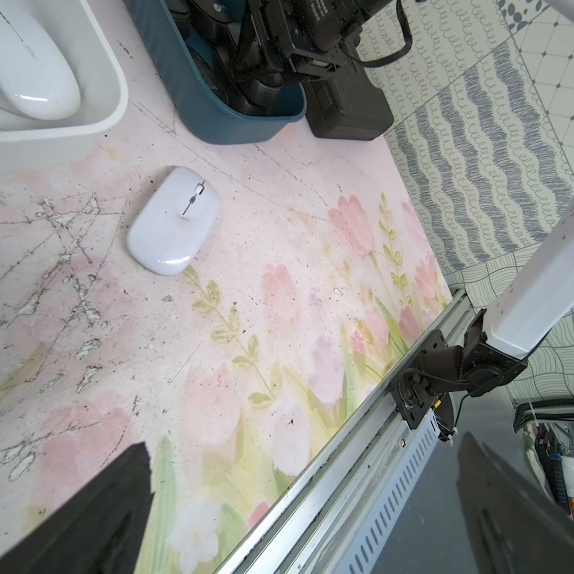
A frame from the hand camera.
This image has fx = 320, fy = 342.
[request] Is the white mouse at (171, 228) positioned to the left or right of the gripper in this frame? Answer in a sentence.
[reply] Relative to the end effector, the white mouse at (171, 228) falls on the left.
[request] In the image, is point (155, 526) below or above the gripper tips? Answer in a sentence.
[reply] Point (155, 526) appears below the gripper tips in the image.
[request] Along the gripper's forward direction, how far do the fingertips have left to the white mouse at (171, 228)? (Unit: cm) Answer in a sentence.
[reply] The axial distance from the jaws to the white mouse at (171, 228) is 21.0 centimeters.
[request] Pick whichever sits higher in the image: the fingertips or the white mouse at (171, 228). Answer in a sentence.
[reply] In the image, the white mouse at (171, 228) appears higher than the fingertips.
